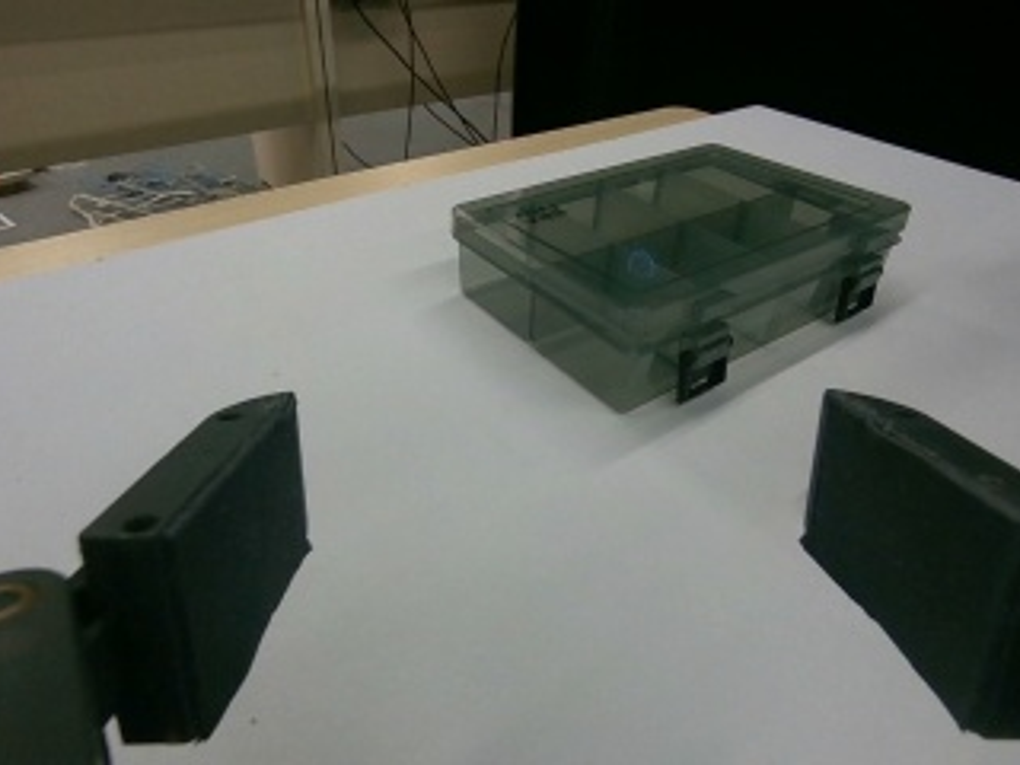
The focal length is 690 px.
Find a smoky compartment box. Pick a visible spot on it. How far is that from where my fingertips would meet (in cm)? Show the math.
Where the fingertips would meet: pixel (562, 427), depth ≈ 11.4 cm
Smoky compartment box: pixel (623, 291), depth ≈ 27.6 cm
Ahead = object depth − fingertip depth = 27.6 − 11.4 = 16.2 cm
Right of the fingertips ≈ 3.8 cm
Down from the fingertips ≈ -4.3 cm
Distance = √(ahead² + right² + down²) = √(16.2² + 3.8² + (-4.3)²) = 17.2 cm
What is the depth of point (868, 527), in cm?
8.9
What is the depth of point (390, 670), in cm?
19.6
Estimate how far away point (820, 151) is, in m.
0.583
